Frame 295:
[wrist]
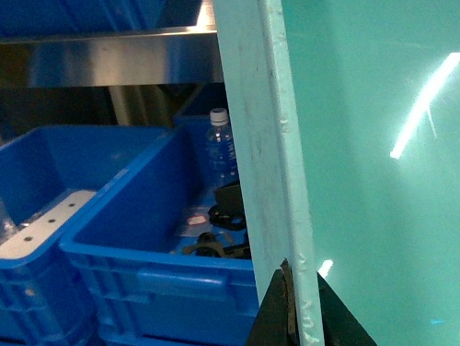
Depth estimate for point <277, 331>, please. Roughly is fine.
~7 cm
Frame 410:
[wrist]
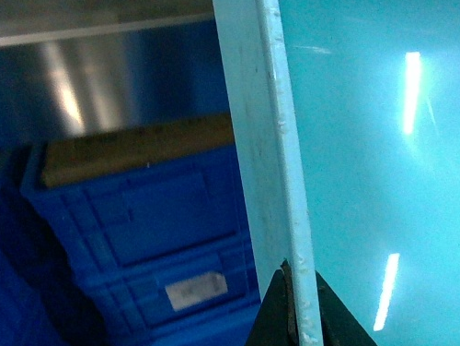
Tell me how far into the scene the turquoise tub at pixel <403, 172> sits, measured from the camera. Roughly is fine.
~18 cm
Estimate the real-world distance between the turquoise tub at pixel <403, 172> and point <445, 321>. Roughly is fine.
~8 cm
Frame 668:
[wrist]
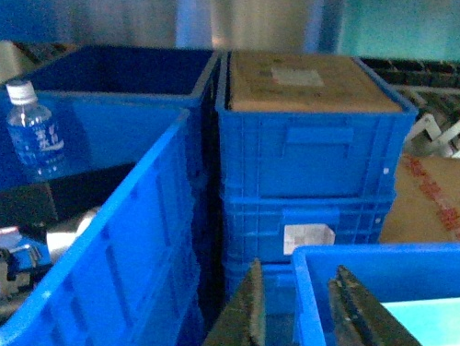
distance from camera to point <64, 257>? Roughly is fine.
~30 cm
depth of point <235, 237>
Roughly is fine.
~68 cm
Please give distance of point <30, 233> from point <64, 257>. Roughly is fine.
~29 cm
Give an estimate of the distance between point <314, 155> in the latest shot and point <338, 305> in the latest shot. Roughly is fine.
~53 cm
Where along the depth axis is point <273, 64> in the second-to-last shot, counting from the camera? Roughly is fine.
~7 cm
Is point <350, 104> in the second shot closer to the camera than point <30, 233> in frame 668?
Yes
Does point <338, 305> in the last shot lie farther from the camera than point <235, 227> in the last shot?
No
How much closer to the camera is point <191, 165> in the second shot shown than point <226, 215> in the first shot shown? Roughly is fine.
17 cm
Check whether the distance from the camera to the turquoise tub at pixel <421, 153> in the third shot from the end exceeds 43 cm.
No
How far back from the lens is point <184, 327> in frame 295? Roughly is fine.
~46 cm
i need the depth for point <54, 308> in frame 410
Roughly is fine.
~60 cm
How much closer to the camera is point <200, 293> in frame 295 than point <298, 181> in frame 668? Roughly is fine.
22 cm
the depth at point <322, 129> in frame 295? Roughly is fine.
~18 cm
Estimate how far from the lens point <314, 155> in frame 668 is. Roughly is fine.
~60 cm
